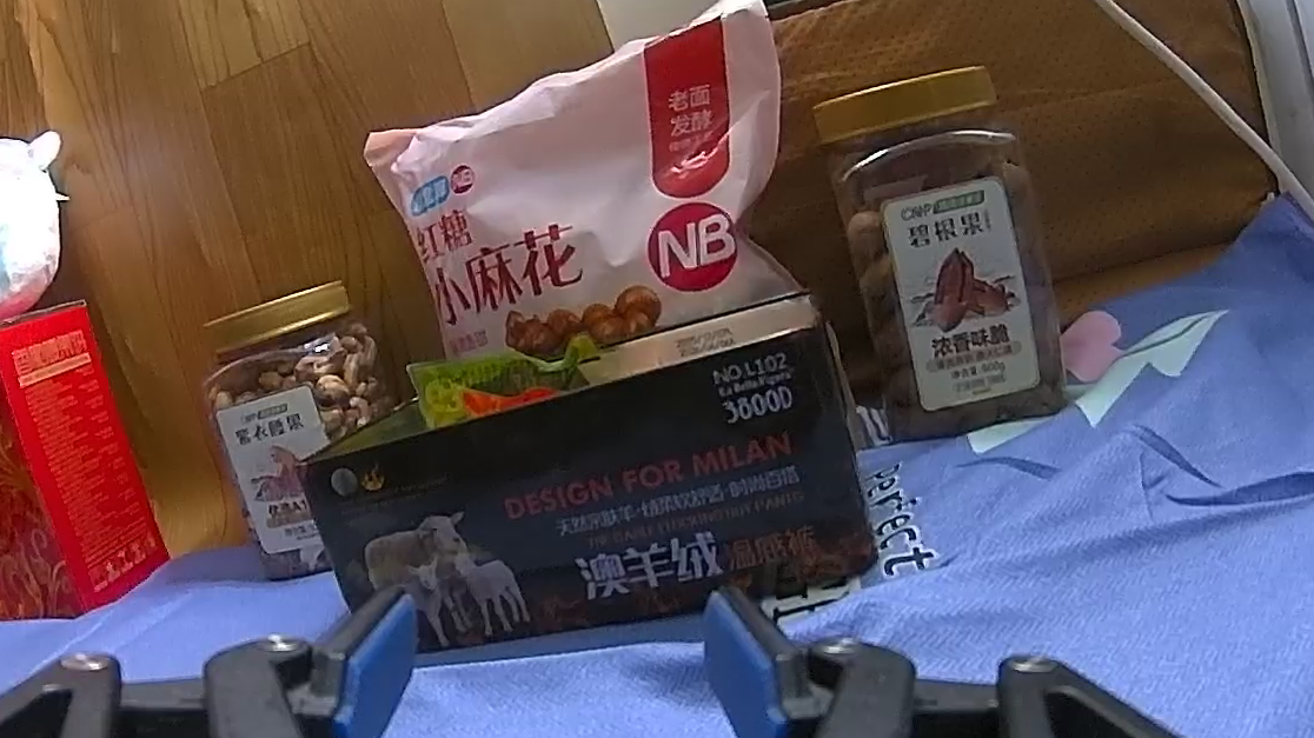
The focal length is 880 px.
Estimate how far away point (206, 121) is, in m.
0.53
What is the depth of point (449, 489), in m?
0.31
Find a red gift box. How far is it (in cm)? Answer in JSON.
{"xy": [6, 474], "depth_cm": 48.1}
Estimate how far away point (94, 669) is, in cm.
8.1
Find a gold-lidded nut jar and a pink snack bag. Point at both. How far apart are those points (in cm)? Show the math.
Gold-lidded nut jar: pixel (929, 177), depth ≈ 35.1 cm
Pink snack bag: pixel (589, 204), depth ≈ 42.6 cm
Gap across the image ≈ 14.7 cm
Depth gap = 42.6 − 35.1 = 7.5 cm
Total distance = √(gap across the image² + depth gap²) = √(14.7² + 7.5²) = 16.5 cm
